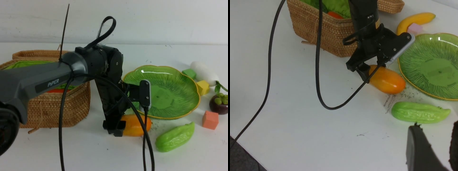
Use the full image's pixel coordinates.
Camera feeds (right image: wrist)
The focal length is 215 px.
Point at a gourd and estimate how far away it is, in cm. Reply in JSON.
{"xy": [419, 112], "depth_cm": 48.5}
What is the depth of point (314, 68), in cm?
63.5
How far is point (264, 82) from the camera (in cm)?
60.8
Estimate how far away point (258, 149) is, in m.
0.488
